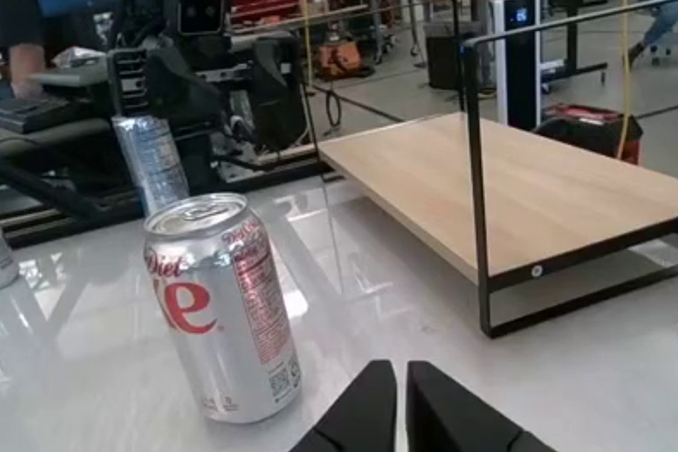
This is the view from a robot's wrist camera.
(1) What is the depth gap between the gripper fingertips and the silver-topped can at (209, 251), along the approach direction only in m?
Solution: 0.167 m
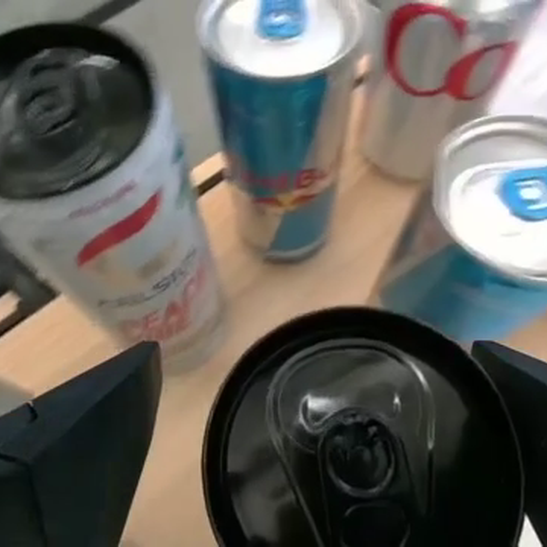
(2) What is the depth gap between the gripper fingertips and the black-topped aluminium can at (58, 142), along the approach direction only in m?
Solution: 0.020 m
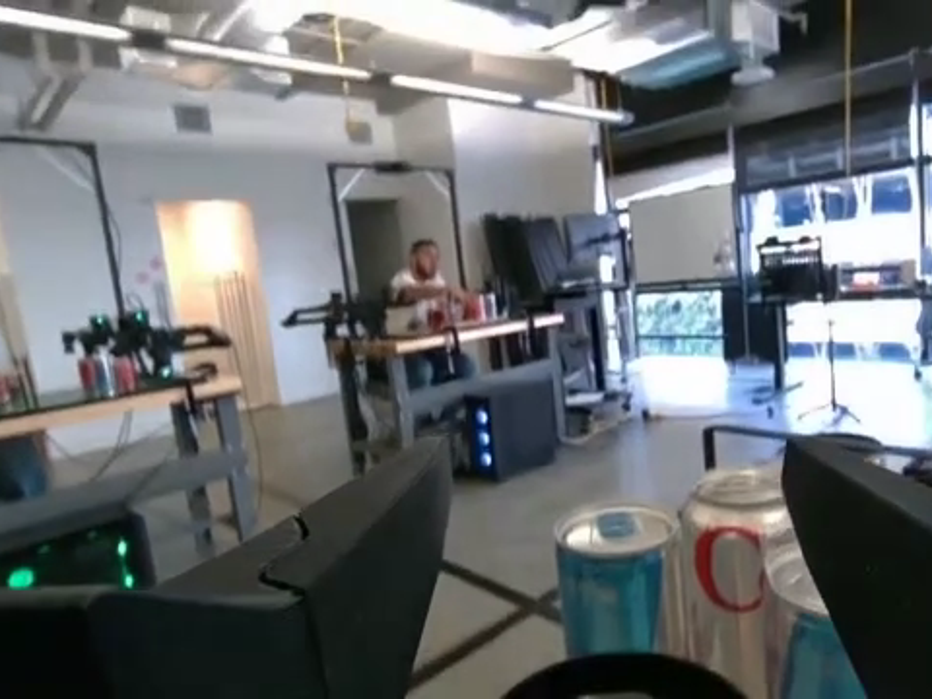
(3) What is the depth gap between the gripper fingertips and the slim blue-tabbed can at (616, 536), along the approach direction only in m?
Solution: 0.118 m
